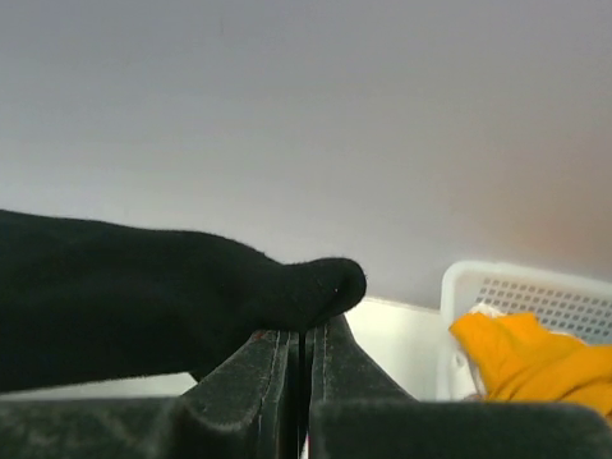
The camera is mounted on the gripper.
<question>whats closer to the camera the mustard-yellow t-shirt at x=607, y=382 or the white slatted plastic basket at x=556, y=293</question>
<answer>mustard-yellow t-shirt</answer>
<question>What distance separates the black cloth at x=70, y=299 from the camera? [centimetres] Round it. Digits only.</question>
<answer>18</answer>
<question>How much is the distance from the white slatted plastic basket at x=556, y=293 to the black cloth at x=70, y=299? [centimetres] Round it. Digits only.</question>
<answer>52</answer>
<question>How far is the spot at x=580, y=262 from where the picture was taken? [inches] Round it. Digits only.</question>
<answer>21</answer>
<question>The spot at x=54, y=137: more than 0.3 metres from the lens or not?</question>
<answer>Yes</answer>
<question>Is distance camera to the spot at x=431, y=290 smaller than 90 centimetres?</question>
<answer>Yes</answer>
